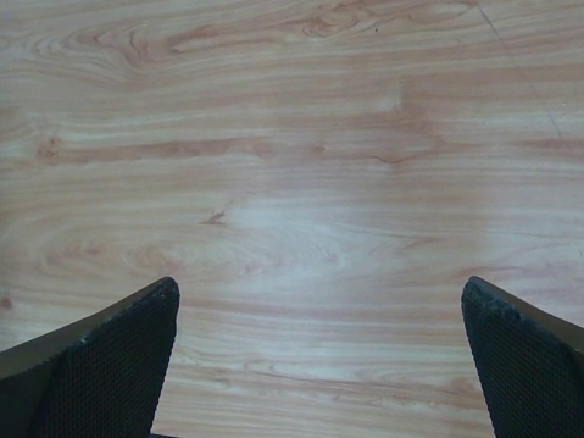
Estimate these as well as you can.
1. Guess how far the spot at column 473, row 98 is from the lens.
Around 34 centimetres
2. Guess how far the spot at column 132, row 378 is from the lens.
Around 12 centimetres
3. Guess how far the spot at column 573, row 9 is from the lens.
Around 32 centimetres
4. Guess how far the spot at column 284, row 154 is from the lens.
Around 40 centimetres
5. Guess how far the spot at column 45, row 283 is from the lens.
Around 49 centimetres
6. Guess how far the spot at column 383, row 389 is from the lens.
Around 37 centimetres
